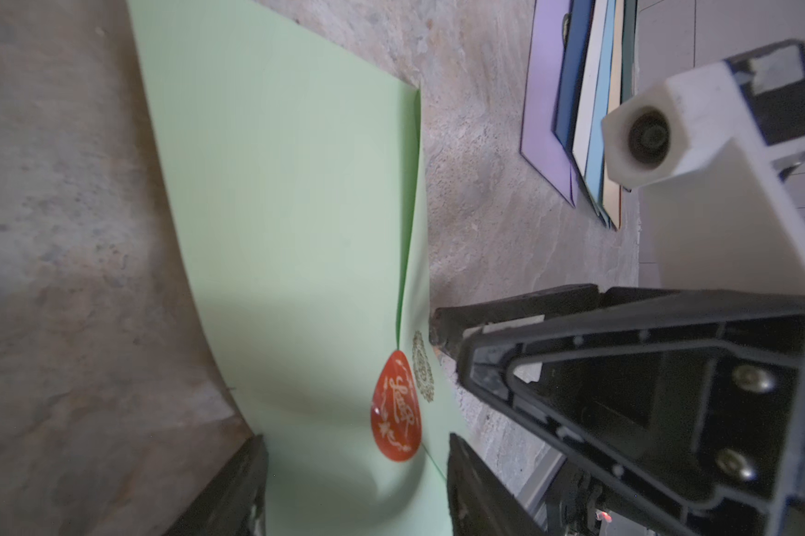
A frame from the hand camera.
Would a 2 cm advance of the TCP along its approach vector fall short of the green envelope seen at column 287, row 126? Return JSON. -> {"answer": true}
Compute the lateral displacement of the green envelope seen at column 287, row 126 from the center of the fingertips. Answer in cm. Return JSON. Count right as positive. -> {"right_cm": -2.1}
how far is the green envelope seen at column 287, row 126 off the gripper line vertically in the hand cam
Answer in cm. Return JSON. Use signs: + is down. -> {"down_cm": -8.2}
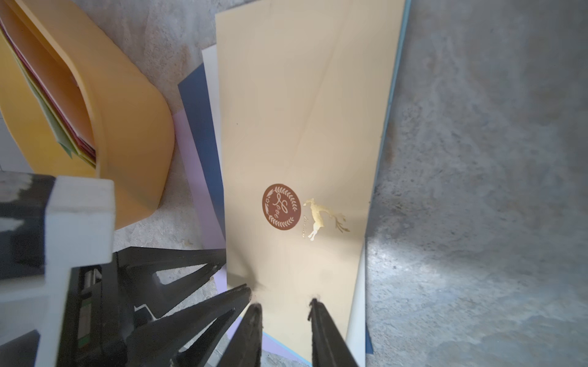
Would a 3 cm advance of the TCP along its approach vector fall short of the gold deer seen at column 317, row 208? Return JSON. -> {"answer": true}
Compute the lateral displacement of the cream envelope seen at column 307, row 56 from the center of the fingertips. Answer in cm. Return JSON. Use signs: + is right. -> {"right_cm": 1.1}
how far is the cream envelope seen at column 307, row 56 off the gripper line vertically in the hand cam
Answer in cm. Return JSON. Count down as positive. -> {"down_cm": -10.0}
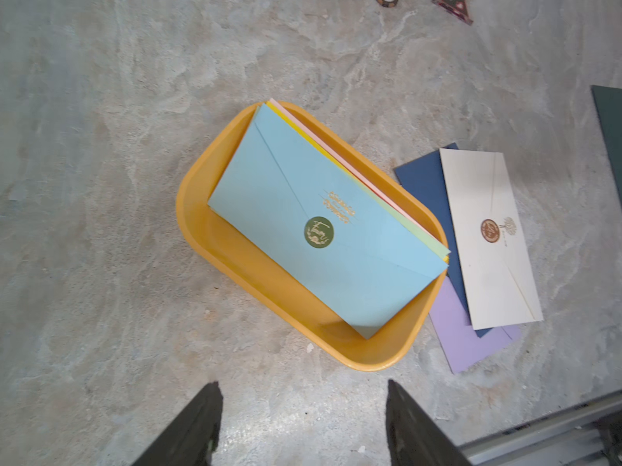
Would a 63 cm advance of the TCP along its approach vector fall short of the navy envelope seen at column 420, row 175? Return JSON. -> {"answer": false}
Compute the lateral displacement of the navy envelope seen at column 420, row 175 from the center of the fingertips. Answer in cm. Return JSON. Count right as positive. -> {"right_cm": 14.9}
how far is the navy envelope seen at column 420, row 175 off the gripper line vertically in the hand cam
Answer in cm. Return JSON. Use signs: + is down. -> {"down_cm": -0.8}
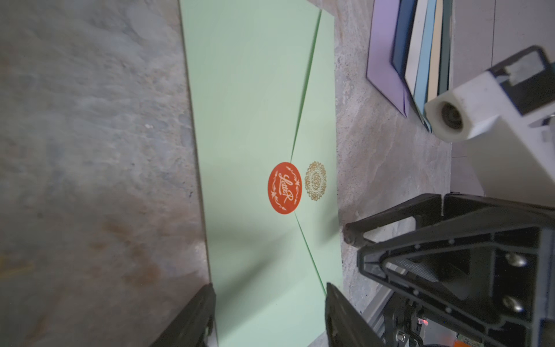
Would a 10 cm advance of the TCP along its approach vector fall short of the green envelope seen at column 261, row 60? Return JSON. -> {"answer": false}
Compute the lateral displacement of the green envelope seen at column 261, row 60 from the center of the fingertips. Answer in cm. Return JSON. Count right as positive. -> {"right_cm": -0.5}
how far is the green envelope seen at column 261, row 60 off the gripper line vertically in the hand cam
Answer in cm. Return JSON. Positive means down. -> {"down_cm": -9.5}
